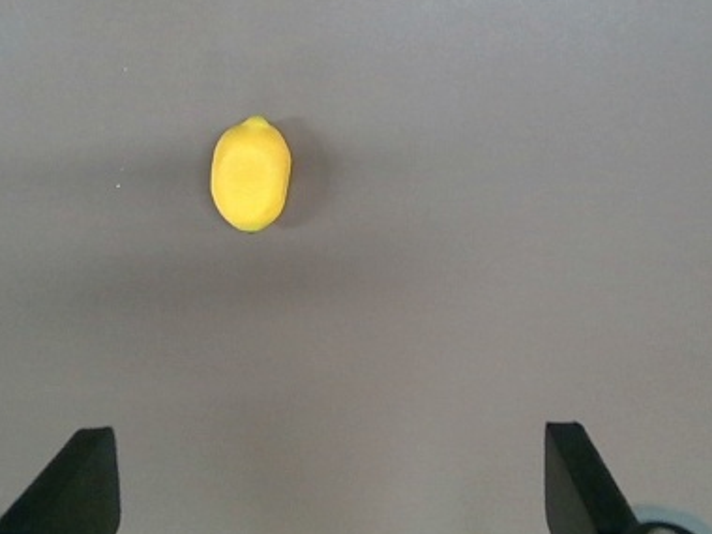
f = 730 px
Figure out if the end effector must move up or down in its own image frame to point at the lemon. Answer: up
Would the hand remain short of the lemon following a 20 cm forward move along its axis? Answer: yes
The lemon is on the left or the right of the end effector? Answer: left
